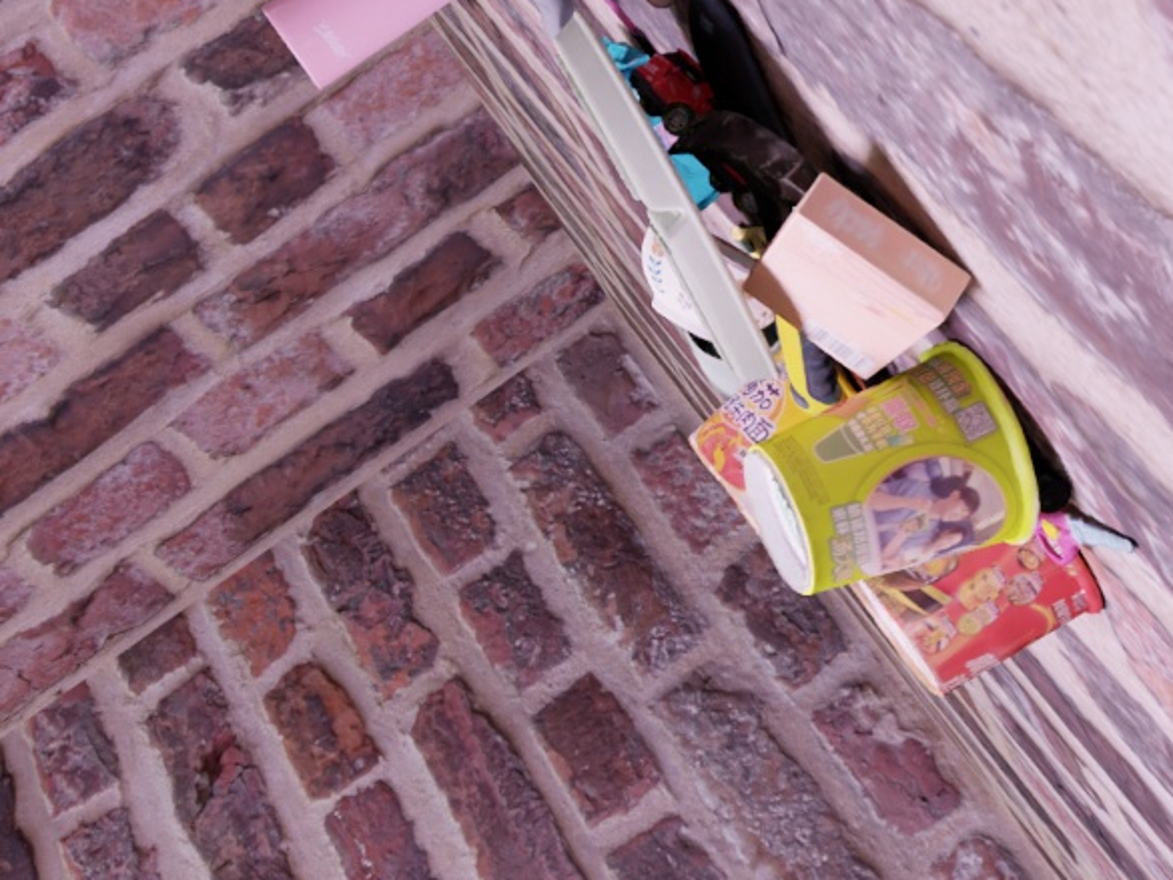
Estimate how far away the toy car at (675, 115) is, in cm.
107.5
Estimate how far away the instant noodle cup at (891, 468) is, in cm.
94.3
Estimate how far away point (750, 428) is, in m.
1.220
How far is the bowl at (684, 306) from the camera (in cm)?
128.4
